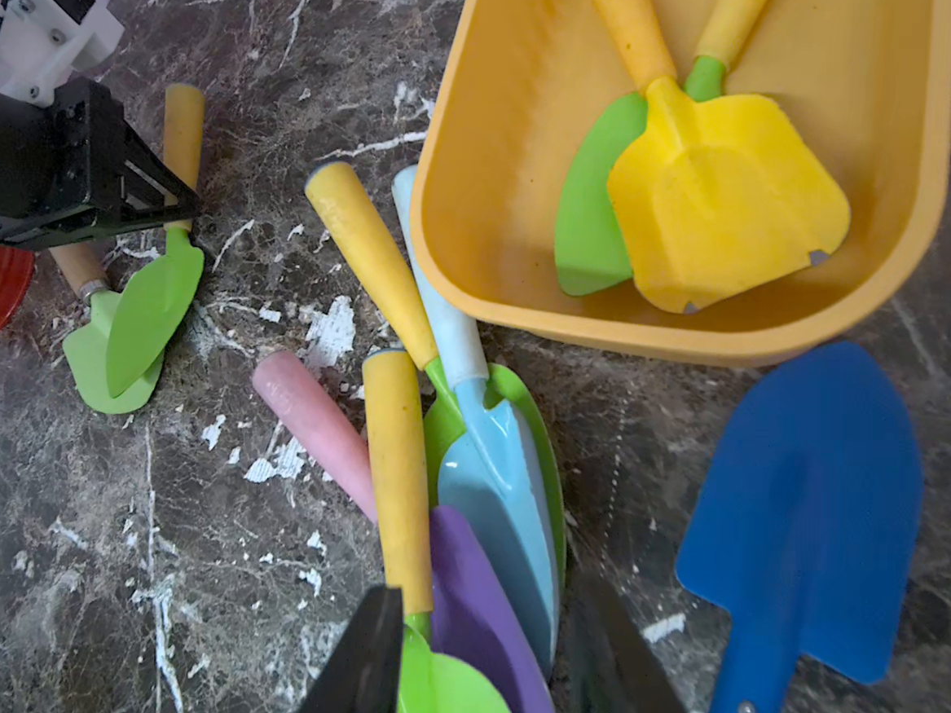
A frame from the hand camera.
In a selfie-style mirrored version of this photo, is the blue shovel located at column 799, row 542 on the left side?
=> yes
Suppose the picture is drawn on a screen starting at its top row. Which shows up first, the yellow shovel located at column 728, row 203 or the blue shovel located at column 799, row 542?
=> the yellow shovel
